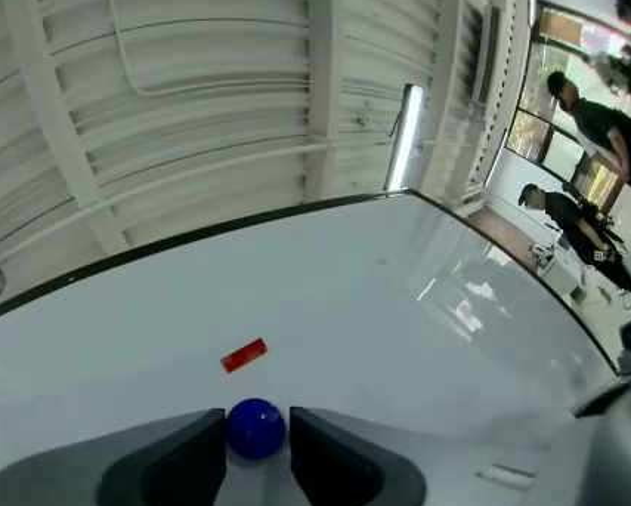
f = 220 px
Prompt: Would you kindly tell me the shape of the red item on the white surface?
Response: It is a thin rectangle.

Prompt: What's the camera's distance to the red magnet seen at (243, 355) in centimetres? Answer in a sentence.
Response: I'd estimate 11.6 cm.

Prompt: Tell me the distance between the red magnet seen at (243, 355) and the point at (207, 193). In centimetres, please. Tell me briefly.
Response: About 141.4 cm.

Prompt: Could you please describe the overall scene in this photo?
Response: A gripper with dark fingers is near a glossy white surface with a dark edge, with a round blue object between the fingers and a red strip nearby. Above is a white ribbed ceiling with beams and a bright light. Off to the right, people in dark shirts can be seen near large windows.

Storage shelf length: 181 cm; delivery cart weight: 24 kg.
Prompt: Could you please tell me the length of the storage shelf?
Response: 181 cm

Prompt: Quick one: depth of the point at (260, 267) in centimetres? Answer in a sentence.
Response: I'd say 17.2 cm.

